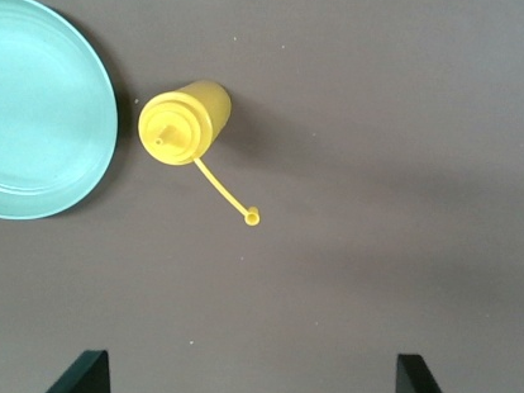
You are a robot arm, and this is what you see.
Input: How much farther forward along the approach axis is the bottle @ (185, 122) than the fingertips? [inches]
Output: 5.9
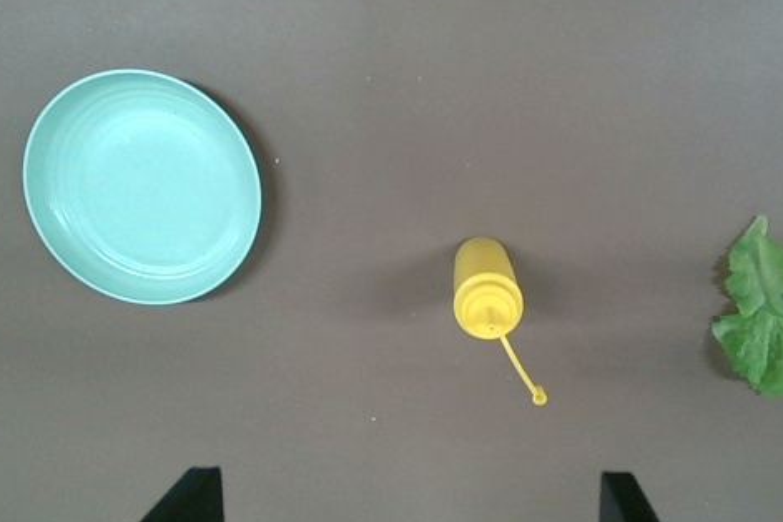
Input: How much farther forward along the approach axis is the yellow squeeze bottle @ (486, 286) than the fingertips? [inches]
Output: 10.7
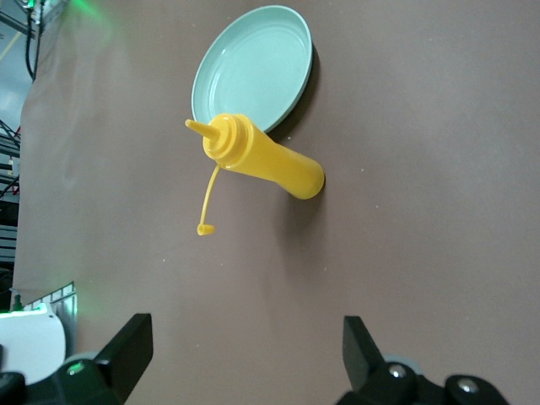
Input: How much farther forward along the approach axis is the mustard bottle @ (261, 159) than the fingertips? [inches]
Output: 4.8
